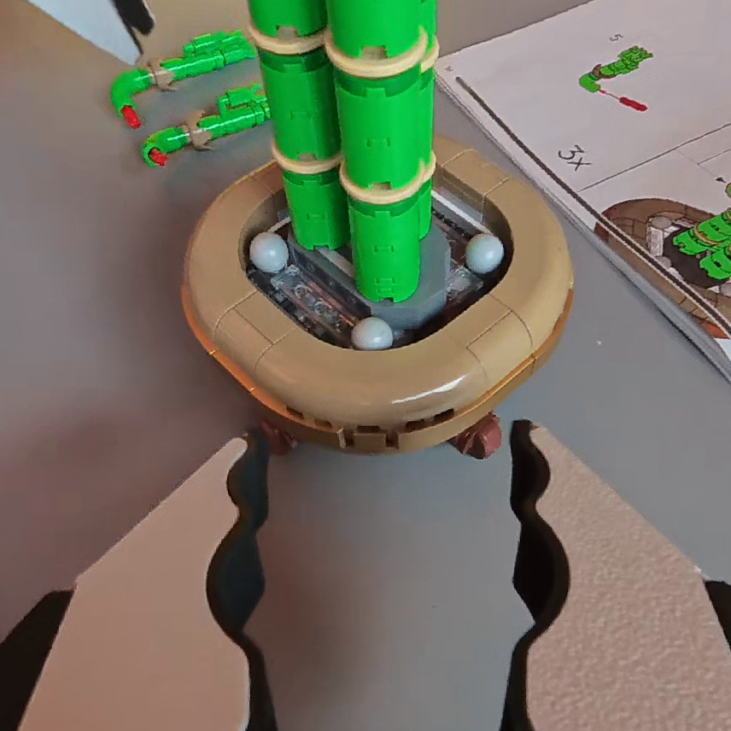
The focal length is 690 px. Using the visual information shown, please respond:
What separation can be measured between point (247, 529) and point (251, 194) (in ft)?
0.39

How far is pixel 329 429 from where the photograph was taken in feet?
0.54

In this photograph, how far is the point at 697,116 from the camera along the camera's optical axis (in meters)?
0.29

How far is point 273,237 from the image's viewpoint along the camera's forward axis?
0.19 meters

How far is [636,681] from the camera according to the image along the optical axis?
0.07 m

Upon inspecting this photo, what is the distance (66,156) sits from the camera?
0.992 feet

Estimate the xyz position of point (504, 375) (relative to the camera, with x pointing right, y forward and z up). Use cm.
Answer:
(3.3, 16.5, -0.4)

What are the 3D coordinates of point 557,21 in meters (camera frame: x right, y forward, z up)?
(0.087, 0.340, 0.148)

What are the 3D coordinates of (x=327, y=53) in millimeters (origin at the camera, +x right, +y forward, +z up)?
(-6, 132, 52)

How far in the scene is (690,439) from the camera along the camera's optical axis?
0.21 metres

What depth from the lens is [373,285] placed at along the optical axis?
0.17 meters

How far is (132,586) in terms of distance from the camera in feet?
0.30

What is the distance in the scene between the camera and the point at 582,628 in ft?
0.26
